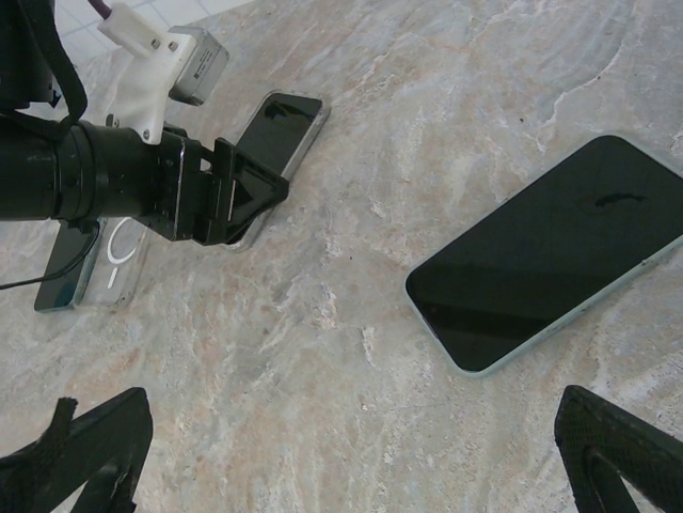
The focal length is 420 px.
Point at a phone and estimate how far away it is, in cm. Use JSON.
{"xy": [601, 216], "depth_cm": 21.4}
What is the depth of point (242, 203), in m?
0.293
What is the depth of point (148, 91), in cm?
25.2
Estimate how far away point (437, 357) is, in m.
0.234
